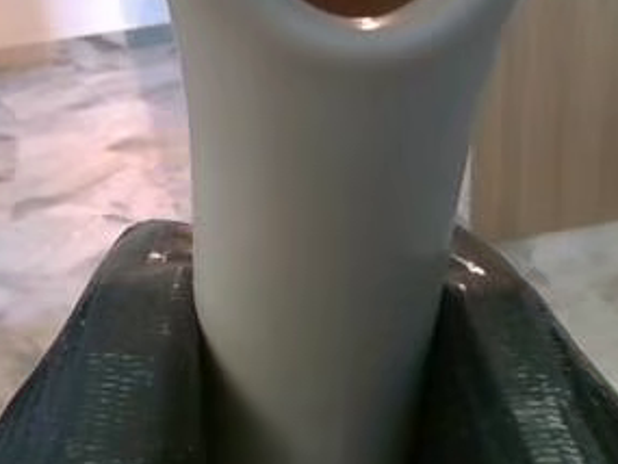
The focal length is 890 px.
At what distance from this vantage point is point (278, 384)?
0.229 ft

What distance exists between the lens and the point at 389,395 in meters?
0.073

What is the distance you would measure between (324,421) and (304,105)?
0.027 m

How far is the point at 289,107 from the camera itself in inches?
2.36

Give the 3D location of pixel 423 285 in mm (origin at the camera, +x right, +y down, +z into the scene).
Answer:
(9, 4, 69)

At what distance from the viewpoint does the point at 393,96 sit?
6.0cm

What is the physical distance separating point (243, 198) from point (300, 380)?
1.5 centimetres

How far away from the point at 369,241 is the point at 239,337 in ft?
0.044

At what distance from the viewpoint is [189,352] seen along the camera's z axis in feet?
0.226

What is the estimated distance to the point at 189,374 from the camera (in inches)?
2.64

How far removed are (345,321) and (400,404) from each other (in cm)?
1.2

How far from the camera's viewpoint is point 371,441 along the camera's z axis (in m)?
0.075

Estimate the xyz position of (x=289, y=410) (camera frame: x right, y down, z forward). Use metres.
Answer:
(-0.002, 0.014, 0.071)

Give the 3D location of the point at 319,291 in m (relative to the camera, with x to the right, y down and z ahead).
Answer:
(0.001, 0.004, 0.065)

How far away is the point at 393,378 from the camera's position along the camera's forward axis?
7.2cm

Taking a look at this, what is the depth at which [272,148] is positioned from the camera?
0.062 meters
